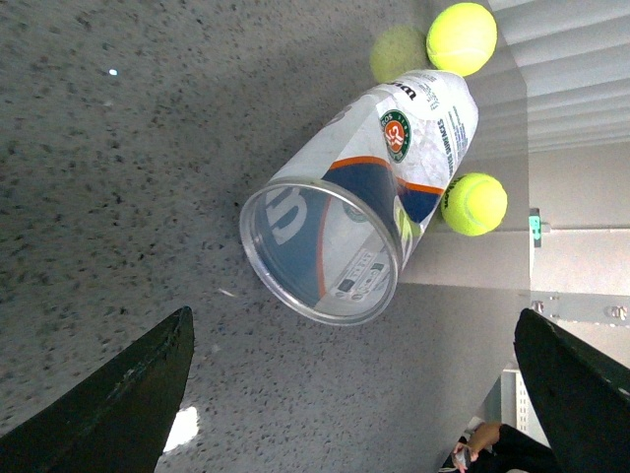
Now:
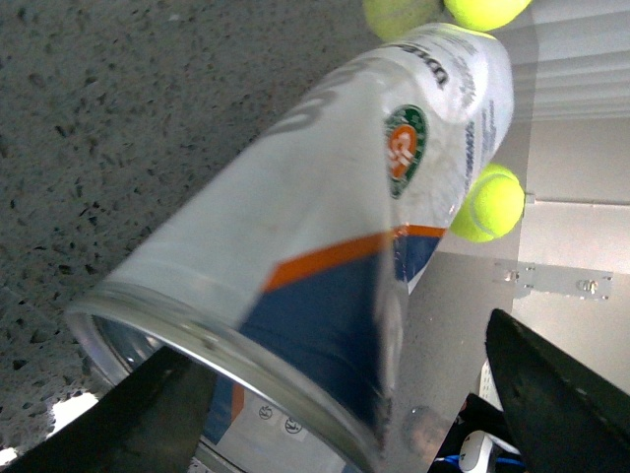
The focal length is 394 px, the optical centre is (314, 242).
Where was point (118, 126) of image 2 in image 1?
[256, 137]
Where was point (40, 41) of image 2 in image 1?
[230, 98]
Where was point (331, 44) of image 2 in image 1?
[353, 93]
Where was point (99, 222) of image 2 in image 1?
[250, 183]
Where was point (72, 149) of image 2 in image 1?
[240, 146]
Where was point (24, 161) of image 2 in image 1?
[224, 150]
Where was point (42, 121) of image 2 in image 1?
[230, 133]
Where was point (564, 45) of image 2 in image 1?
[547, 82]
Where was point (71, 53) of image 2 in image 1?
[239, 103]
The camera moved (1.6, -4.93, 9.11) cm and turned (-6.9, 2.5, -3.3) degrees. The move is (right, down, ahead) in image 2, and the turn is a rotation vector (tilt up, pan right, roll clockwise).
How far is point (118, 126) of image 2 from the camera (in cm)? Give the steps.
In image 1: (256, 137)
Lens distortion: small
Corrected for the turn = (256, 137) rotated by (6.9, -2.5, 3.3) degrees = (243, 79)
Disparity in x = 243 - 118 = 125 px
Pixels from centre = 243 - 314 = -71 px
Depth = (focal length * move right - pixels from centre * move ahead) / disparity = (394 * 1.6 - (-71) * 9.11) / 125 = (630.4 - (-646.81)) / 125 = 1277.21 / 125 = 10.2 cm
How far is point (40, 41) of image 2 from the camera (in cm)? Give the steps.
In image 1: (230, 98)
Lens distortion: small
Corrected for the turn = (230, 98) rotated by (6.9, -2.5, 3.3) degrees = (217, 34)
Disparity in x = 217 - 40 = 177 px
Pixels from centre = 217 - 314 = -97 px
Depth = (focal length * move right - pixels from centre * move ahead) / disparity = (394 * 1.6 - (-97) * 9.11) / 177 = (630.4 - (-883.67)) / 177 = 1514.07 / 177 = 8.6 cm
